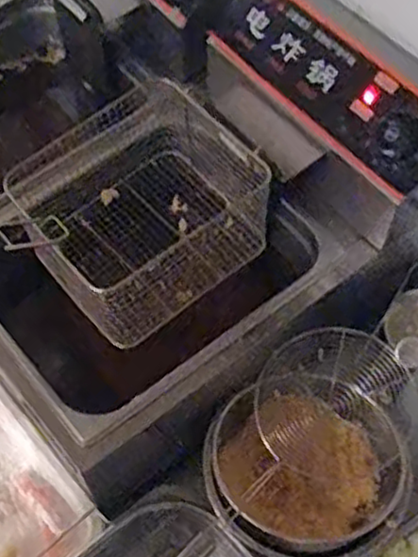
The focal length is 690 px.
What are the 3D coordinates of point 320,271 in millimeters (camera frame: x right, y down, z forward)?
(107, -3, 689)

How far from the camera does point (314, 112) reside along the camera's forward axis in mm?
687

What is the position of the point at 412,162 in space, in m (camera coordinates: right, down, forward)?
(0.172, -0.095, 0.630)

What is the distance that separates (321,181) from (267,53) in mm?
140

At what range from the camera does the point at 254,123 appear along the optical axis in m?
0.71

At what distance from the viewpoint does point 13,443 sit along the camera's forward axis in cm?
75.7

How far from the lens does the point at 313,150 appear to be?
679 millimetres

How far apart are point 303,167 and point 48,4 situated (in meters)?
0.44

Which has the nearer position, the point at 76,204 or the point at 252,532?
the point at 252,532

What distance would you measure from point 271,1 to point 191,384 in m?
0.38

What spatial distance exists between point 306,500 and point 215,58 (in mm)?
462

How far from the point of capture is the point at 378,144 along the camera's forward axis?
0.65 meters

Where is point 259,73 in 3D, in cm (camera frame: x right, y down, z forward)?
(4.6, -19.5, 72.1)

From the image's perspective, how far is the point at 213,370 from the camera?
2.093 feet

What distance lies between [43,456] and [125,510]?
0.448ft

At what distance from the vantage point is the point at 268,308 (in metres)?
0.66

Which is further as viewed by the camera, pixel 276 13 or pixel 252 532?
pixel 276 13

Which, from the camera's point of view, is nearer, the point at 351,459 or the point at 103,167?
the point at 351,459

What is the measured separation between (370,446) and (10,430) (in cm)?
39.5

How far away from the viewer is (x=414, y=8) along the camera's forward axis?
0.66 metres

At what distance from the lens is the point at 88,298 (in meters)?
0.64
